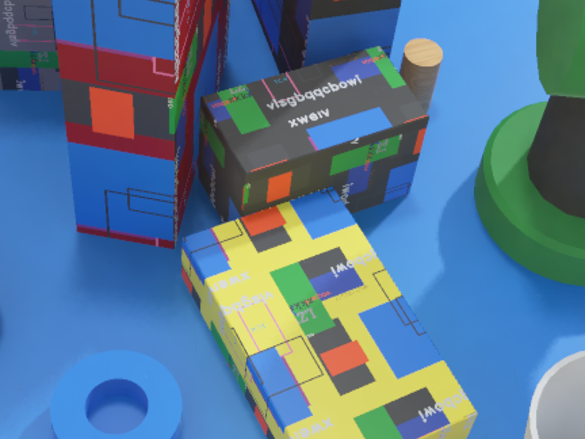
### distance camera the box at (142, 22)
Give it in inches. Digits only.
21.8

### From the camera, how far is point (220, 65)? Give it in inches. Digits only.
29.8

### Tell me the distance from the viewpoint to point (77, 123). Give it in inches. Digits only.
24.4

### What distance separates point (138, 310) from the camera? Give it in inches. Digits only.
26.3

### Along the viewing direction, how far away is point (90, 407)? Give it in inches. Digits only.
24.6

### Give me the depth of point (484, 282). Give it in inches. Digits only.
27.5

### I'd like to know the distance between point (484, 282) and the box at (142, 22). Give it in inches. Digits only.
10.5

